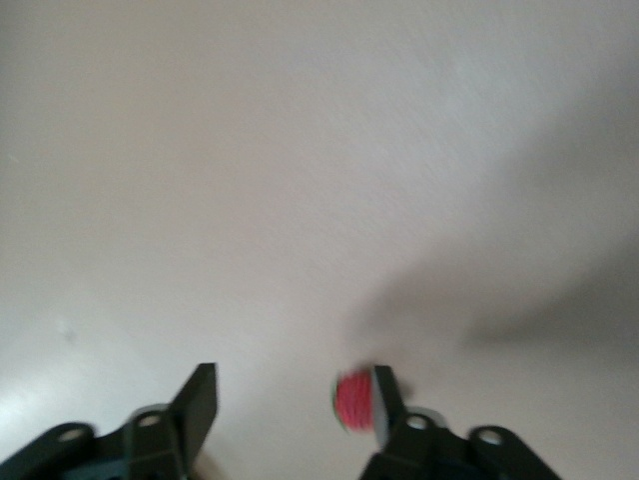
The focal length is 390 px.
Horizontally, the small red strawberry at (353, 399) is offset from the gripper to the right.
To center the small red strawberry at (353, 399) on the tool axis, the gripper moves 0.03 metres to the right and 0.04 metres down.
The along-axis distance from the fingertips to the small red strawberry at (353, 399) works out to 0.06 metres.
